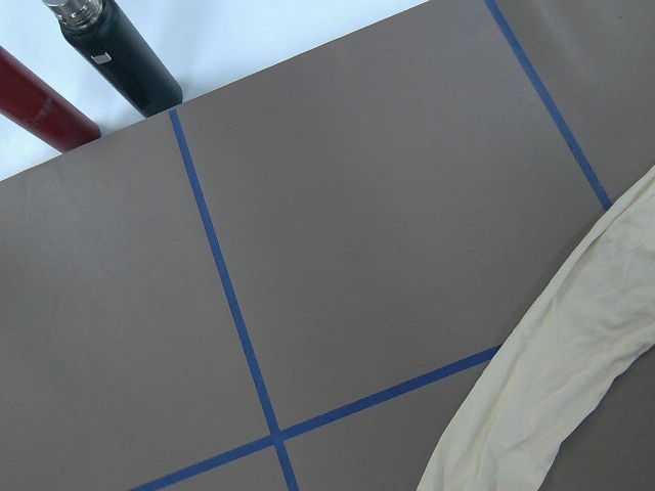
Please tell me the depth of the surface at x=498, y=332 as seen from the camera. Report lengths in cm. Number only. 47.4
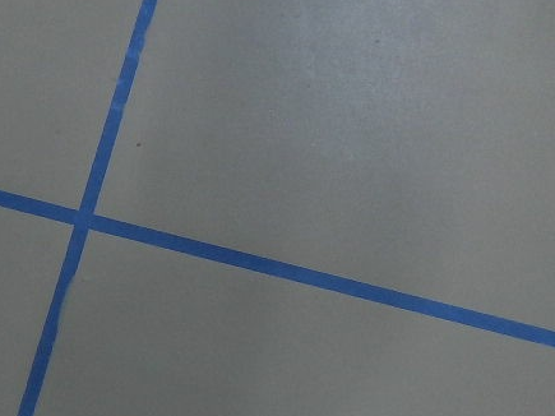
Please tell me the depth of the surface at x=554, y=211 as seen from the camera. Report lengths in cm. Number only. 39.1
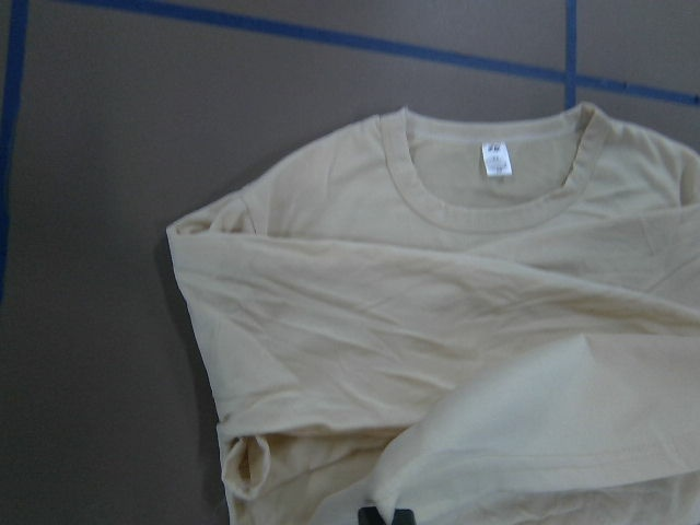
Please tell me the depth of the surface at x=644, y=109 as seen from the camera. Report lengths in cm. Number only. 42.9
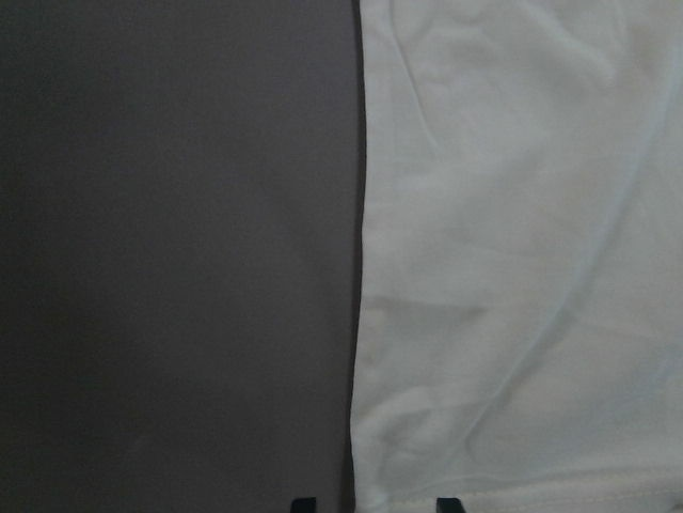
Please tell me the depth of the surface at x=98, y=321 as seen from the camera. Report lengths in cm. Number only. 15.9
